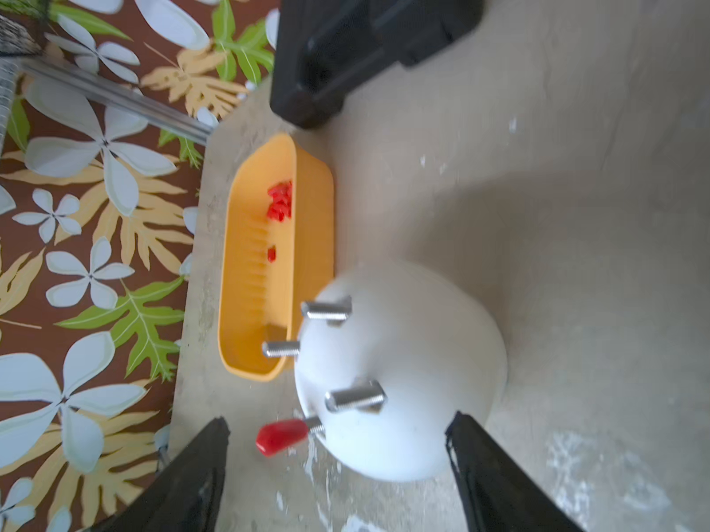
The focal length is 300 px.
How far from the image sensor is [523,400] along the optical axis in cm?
19.3

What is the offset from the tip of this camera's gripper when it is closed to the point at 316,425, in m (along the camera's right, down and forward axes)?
(-0.015, 0.024, 0.054)

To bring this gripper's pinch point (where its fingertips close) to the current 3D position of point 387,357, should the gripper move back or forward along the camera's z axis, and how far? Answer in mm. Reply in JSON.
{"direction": "forward", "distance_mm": 45}

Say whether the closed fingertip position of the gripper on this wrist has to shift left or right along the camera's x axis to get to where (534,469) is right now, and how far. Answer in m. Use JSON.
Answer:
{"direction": "right", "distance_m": 0.111}

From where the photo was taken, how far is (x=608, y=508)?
161mm

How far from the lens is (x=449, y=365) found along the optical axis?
5.58 inches

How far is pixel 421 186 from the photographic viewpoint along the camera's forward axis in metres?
0.264

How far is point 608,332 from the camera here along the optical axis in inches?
6.68

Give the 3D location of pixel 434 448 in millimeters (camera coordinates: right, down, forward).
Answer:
(36, 78, 140)

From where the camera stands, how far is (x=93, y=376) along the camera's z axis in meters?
0.593

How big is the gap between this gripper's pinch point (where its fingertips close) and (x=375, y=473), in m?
0.071

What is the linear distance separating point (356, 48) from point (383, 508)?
38.5 centimetres

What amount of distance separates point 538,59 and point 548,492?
0.840 feet

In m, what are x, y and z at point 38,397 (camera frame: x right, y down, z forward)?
(-0.601, 0.233, 0.532)

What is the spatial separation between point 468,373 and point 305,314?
0.081m

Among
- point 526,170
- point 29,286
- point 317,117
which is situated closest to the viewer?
point 526,170

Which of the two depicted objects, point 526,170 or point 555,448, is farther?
point 526,170

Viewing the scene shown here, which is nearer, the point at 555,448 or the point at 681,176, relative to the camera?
the point at 681,176

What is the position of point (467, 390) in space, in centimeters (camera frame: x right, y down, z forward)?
(5.2, 5.4, 14.3)

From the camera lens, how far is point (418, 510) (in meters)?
0.230

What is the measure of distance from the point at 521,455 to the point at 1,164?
2.819 feet

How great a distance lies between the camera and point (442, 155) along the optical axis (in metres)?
0.253

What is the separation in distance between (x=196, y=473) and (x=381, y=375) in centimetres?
8.4

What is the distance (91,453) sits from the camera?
0.586 m

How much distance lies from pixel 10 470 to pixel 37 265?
0.346 m

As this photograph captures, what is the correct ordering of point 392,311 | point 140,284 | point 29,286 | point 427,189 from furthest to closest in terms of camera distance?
1. point 140,284
2. point 29,286
3. point 427,189
4. point 392,311

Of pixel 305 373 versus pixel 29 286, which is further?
pixel 29 286
